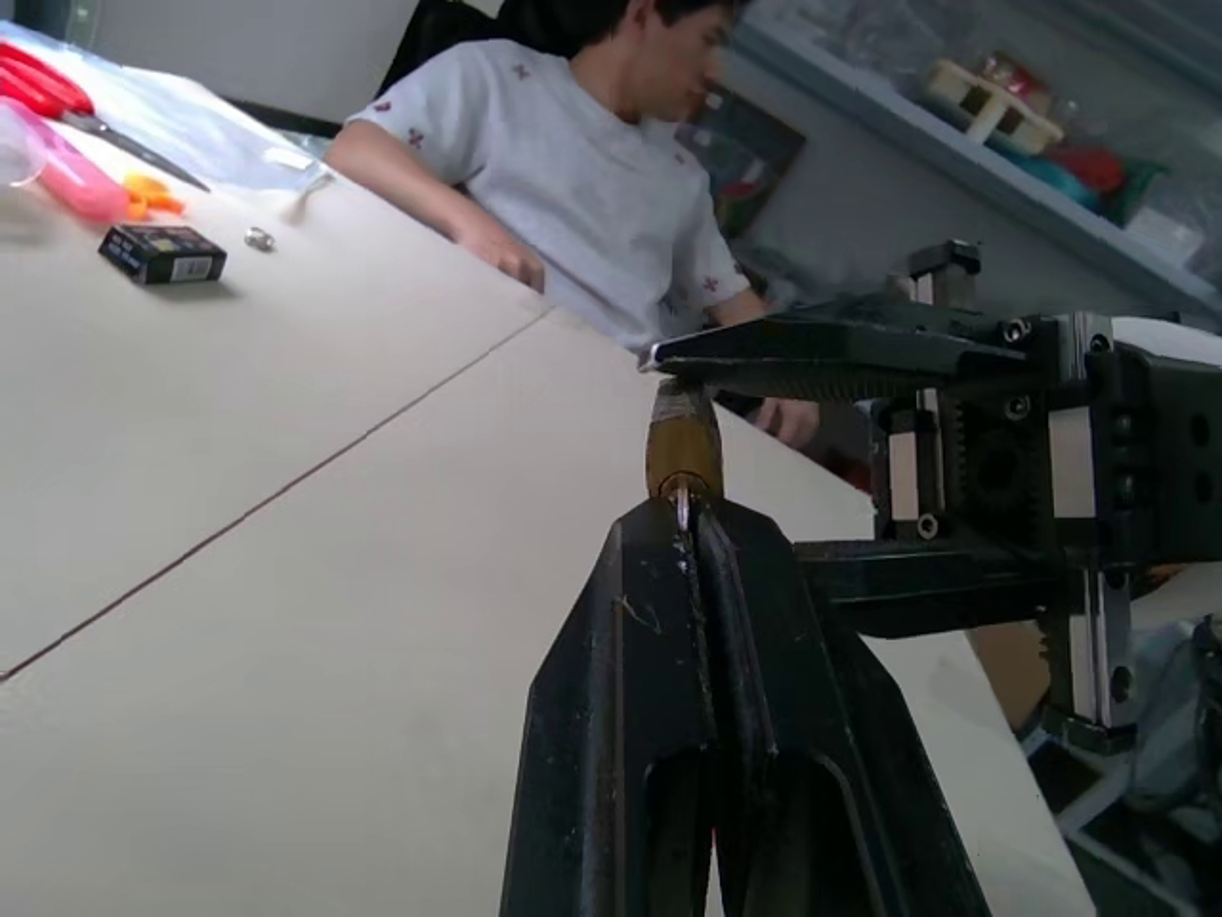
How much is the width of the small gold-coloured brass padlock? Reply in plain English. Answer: The small gold-coloured brass padlock: about 11 millimetres.
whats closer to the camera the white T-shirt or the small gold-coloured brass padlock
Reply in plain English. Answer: The small gold-coloured brass padlock, I think.
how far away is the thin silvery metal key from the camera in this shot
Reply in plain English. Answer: Approximately 98 millimetres.
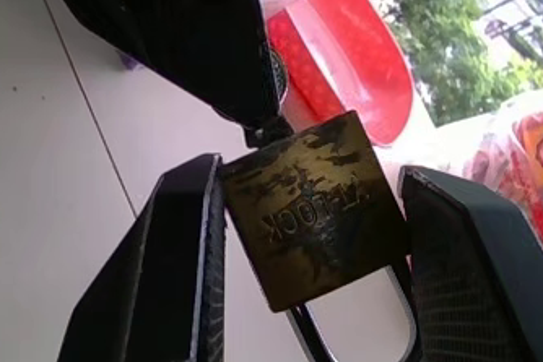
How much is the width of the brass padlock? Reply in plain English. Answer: The brass padlock: about 24 millimetres.
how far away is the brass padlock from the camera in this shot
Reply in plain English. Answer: Approximately 100 millimetres.
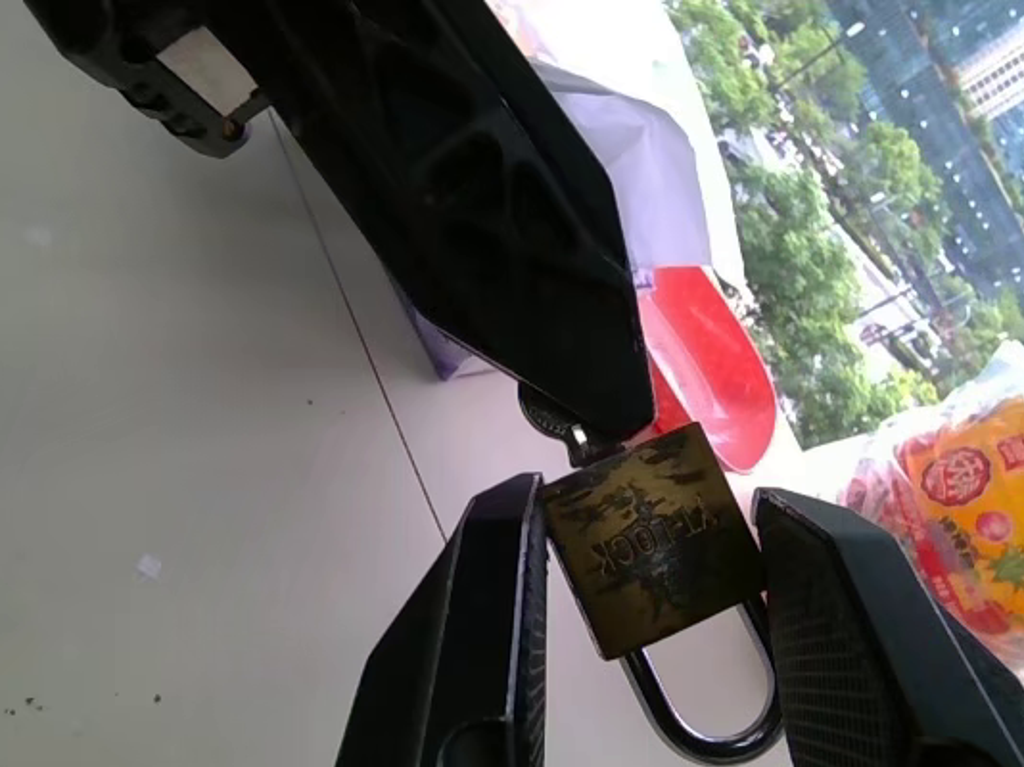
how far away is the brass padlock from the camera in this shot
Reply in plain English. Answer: Approximately 100 millimetres.
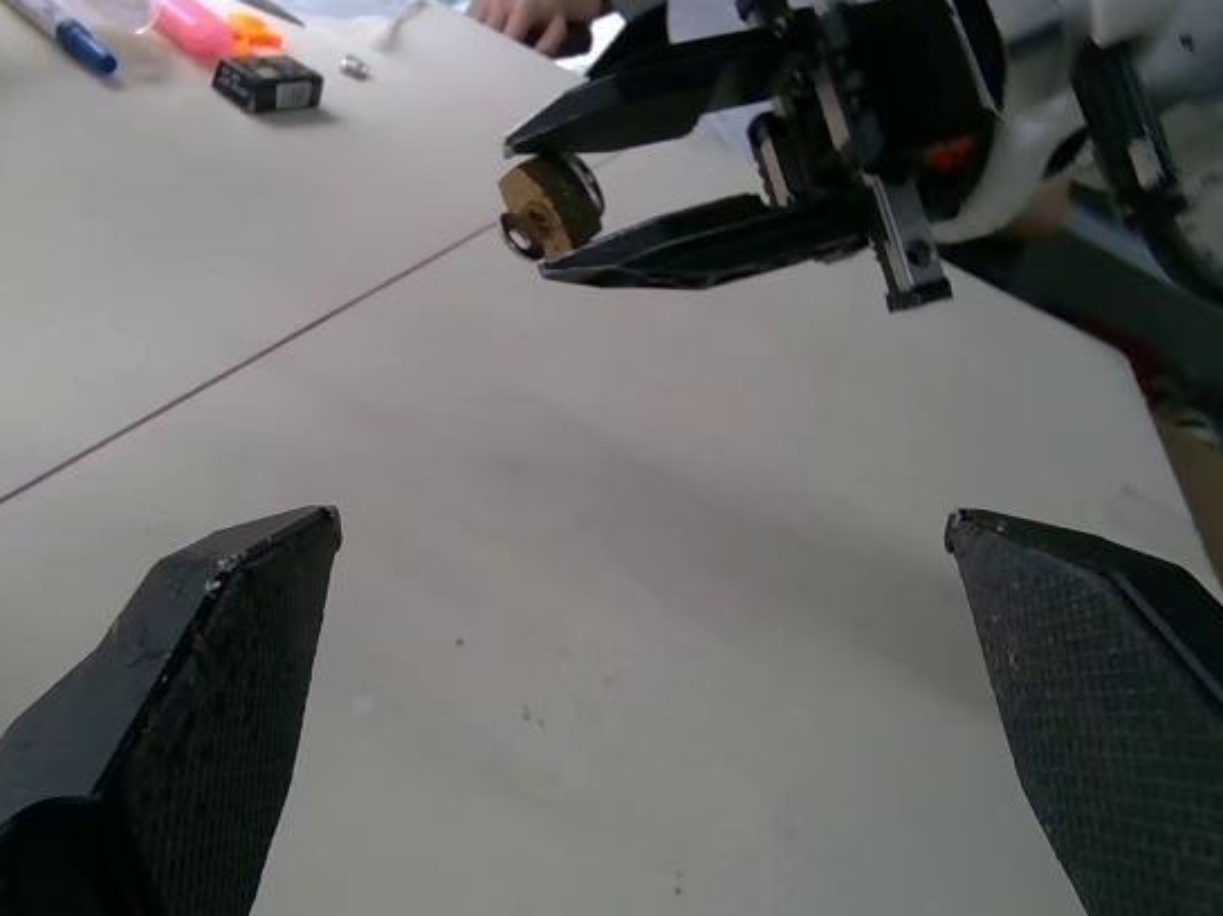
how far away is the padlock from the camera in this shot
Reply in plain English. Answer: Approximately 216 millimetres.
